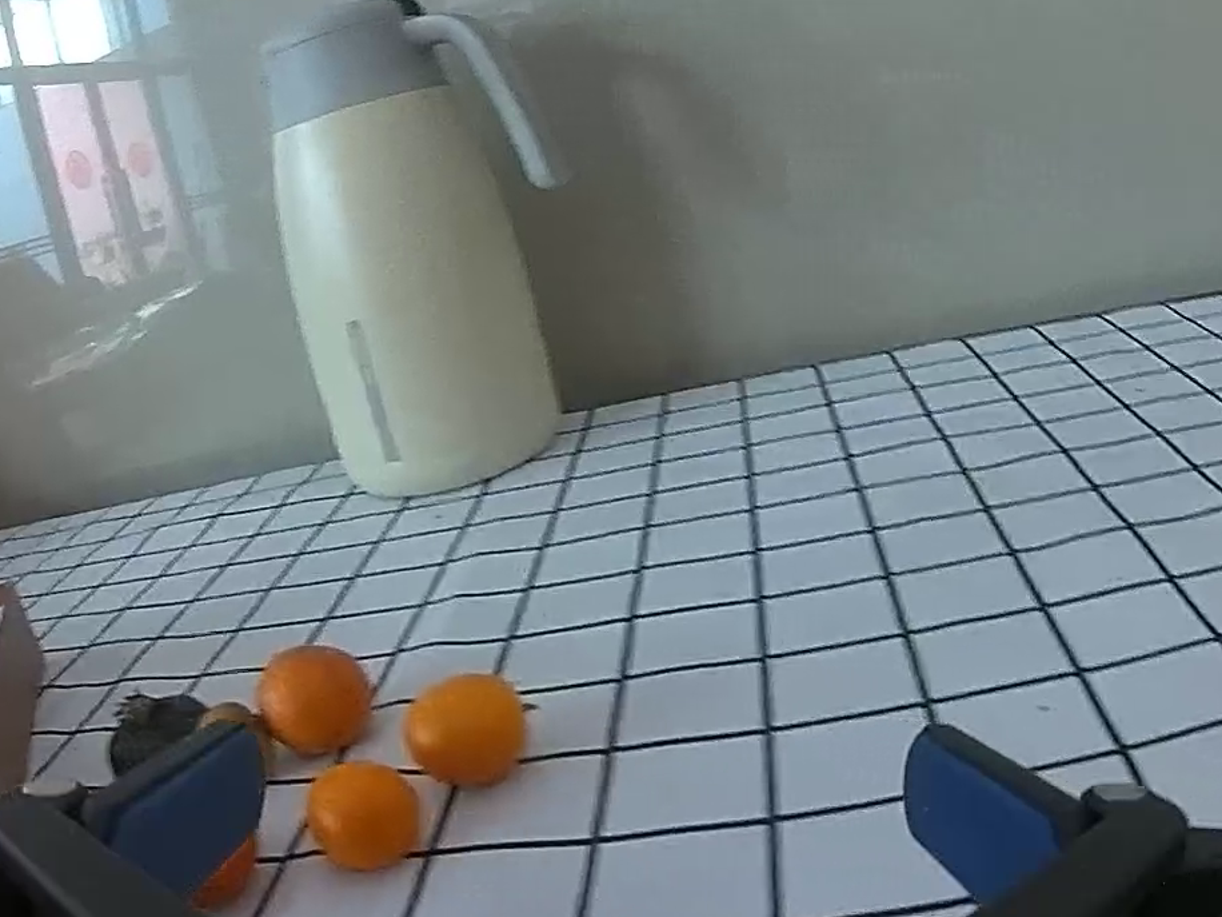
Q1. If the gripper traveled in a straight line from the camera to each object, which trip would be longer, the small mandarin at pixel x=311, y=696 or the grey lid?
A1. The grey lid.

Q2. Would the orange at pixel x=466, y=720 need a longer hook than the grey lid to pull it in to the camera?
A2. No.

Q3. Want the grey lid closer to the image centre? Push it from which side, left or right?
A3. Left.

